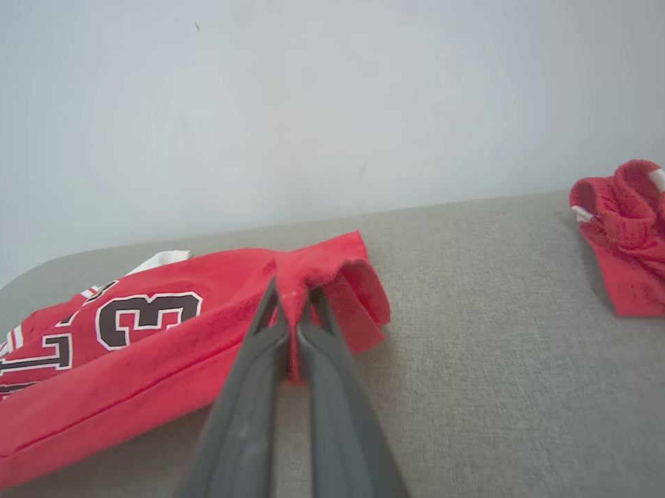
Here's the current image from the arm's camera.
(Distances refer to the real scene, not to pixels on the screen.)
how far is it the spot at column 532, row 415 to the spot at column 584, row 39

41.6 centimetres

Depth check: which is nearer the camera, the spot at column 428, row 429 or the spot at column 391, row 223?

the spot at column 428, row 429

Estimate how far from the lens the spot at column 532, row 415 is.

15.8 centimetres

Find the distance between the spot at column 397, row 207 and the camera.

52.1 centimetres

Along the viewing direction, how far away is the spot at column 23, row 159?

60.5 centimetres

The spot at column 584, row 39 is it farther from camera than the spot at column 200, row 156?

nope

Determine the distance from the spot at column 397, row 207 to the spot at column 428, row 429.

39.3 centimetres

